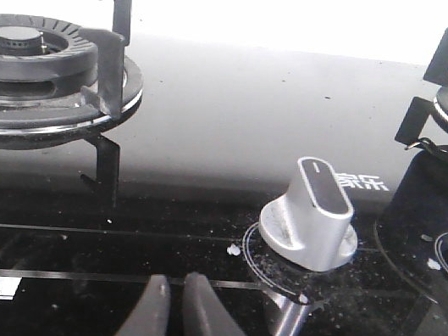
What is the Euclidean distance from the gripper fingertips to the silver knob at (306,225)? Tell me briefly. I estimate 0.077 m.
